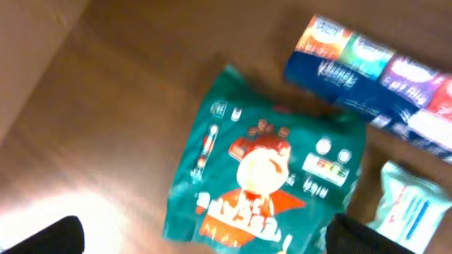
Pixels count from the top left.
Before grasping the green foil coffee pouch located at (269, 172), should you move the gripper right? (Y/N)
Y.
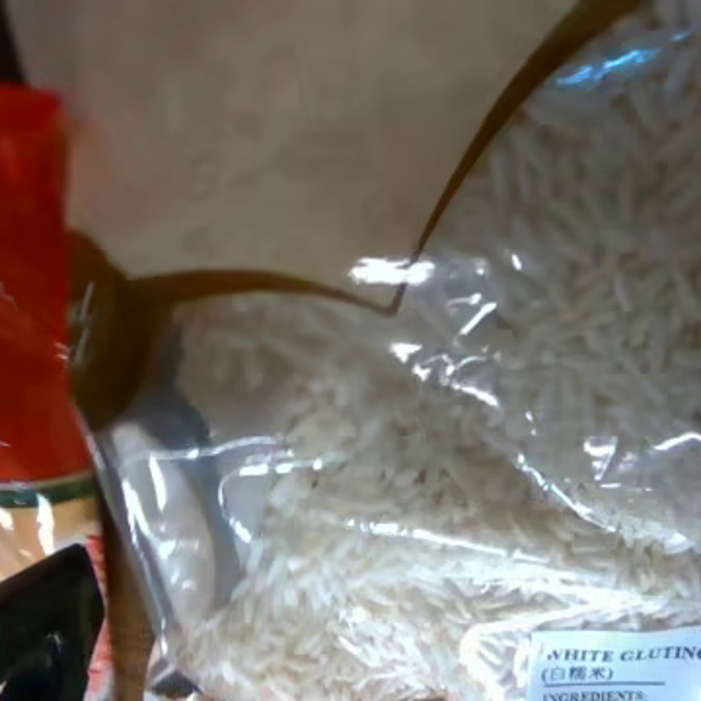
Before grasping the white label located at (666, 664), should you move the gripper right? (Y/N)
Y.
